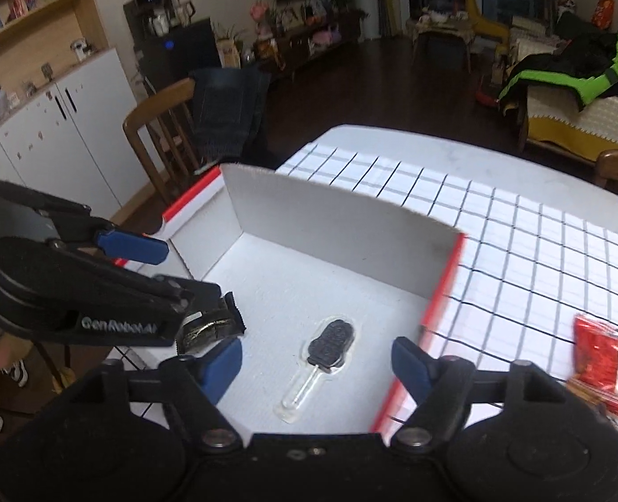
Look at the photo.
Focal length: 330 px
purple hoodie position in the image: Not visible
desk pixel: <547, 238>
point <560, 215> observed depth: 37.3cm
